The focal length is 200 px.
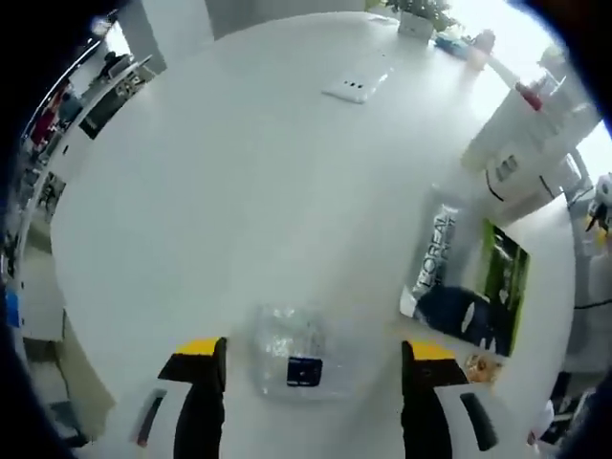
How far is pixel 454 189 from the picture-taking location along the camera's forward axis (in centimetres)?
14.9

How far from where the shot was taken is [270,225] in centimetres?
15.4

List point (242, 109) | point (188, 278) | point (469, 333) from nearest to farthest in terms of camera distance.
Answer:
point (469, 333)
point (188, 278)
point (242, 109)

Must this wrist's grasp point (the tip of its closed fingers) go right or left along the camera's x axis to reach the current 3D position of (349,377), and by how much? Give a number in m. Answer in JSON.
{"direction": "right", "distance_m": 0.027}

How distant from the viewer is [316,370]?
0.399 feet

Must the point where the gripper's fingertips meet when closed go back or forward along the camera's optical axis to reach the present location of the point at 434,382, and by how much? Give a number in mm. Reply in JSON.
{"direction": "back", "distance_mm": 67}

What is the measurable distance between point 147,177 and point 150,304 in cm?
17.2

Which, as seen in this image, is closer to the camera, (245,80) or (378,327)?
(378,327)

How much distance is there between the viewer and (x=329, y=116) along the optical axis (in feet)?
0.600

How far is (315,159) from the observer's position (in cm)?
16.7

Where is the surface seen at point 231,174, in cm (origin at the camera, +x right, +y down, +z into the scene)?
(-7.9, -7.0, 17.2)

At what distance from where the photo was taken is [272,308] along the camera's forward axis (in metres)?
0.137

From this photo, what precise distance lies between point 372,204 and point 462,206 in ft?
0.288

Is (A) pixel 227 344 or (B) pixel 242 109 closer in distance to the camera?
(A) pixel 227 344

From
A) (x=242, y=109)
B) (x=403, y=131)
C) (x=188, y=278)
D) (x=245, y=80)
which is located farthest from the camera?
(x=245, y=80)

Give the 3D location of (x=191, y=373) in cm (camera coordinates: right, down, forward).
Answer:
(-5.5, 5.6, 6.6)

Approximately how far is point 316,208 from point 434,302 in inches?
4.48

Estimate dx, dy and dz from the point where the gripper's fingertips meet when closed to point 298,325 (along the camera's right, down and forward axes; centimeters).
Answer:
(-0.8, 0.3, 0.8)

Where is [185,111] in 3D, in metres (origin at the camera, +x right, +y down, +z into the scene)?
(-0.213, -0.226, 0.227)

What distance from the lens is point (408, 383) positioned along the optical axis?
6.6 cm

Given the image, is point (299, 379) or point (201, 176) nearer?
point (299, 379)

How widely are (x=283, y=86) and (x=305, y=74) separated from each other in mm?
47

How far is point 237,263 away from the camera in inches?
5.83

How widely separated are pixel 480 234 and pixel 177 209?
11.40 inches

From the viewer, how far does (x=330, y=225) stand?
14.9 cm

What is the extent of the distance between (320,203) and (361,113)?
0.406ft

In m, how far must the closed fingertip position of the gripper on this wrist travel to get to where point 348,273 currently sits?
0.044
